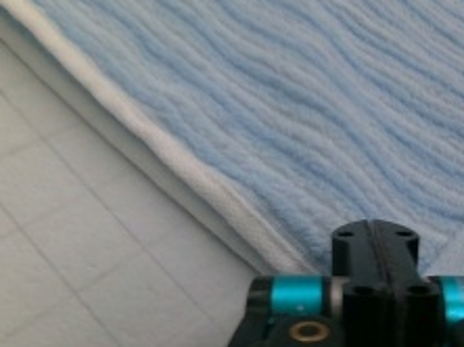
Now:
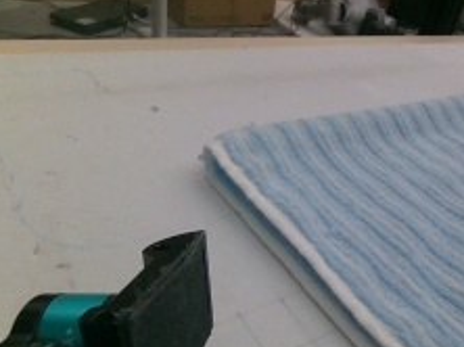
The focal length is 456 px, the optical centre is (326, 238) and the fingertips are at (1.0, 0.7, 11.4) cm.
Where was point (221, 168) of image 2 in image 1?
out of view
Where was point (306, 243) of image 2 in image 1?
[28, 5]
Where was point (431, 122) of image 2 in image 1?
out of view
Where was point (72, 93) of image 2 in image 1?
out of view
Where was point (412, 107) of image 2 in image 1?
out of view
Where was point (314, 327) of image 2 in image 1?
[48, 121]
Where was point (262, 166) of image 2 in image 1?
out of view
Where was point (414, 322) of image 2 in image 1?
[186, 99]
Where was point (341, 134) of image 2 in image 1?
out of view
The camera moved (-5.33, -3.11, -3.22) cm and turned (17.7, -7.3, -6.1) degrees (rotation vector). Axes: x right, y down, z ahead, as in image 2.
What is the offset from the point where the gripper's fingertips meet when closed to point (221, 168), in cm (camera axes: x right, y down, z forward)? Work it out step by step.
In image 1: out of view, so can't triangulate
Depth by eye ≈ 23.3 cm
Right of the camera = (x - centre x) × depth / focal length = (221 - 326) × 23.3 / 456 = -5.4 cm
Down from the camera = (y - centre y) × depth / focal length = (168 - 238) × 23.3 / 456 = -3.6 cm
From the fingertips = (right, down, depth) - fingertips = (-5.4, -3.6, 23.3) - (1.0, 0.7, 11.4) = (-6.4, -4.3, 11.9) cm
Between the fingers? no
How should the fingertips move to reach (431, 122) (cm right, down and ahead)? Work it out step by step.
In image 1: out of view, so can't triangulate
Depth by eye ≈ 35.0 cm
Right of the camera = (x - centre x) × depth / focal length = (431 - 326) × 35.0 / 456 = 8.1 cm
Down from the camera = (y - centre y) × depth / focal length = (122 - 238) × 35.0 / 456 = -8.9 cm
From the fingertips = (right, down, depth) - fingertips = (8.1, -8.9, 35.0) - (1.0, 0.7, 11.4) = (7.1, -9.6, 23.6) cm
Between the fingers? no
